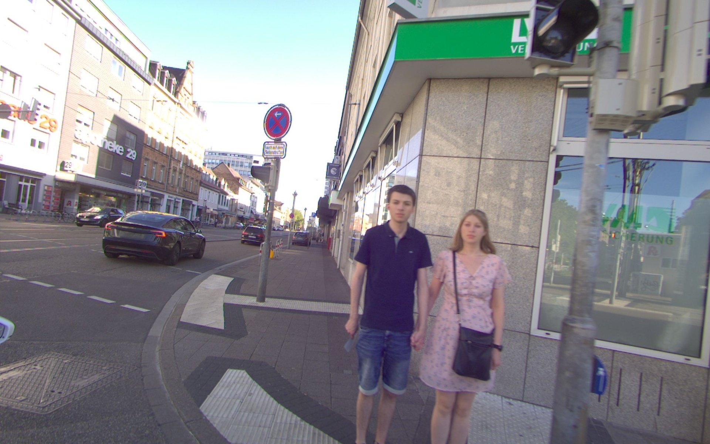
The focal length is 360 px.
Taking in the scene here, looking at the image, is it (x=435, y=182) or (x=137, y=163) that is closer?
(x=435, y=182)

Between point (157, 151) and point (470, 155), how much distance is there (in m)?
51.8

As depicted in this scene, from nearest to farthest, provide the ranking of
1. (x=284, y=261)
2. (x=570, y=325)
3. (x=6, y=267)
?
1. (x=570, y=325)
2. (x=6, y=267)
3. (x=284, y=261)

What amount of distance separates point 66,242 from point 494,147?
1493 centimetres

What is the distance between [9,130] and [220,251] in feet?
65.3

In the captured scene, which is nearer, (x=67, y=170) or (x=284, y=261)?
(x=284, y=261)

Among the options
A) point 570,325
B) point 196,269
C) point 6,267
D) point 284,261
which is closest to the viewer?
point 570,325

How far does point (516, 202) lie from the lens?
12.6ft

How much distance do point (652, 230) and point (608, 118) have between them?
2.38m

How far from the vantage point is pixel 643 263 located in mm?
3510

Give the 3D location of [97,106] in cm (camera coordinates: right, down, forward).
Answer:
(-2413, -1126, 3401)

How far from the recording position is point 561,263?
3.71m

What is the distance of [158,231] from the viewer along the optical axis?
970 cm

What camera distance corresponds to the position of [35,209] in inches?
1114

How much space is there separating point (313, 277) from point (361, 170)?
399 centimetres

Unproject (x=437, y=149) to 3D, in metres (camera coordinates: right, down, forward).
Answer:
(0.91, -0.90, 4.13)

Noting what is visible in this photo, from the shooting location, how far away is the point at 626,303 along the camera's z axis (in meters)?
3.49

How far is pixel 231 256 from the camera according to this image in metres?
17.0

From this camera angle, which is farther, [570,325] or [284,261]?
[284,261]

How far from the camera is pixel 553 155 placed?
3.73 m

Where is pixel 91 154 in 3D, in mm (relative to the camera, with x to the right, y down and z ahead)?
(-24644, -6886, 33932)

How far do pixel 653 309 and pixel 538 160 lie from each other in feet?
5.72

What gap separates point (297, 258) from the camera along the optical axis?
2161 centimetres
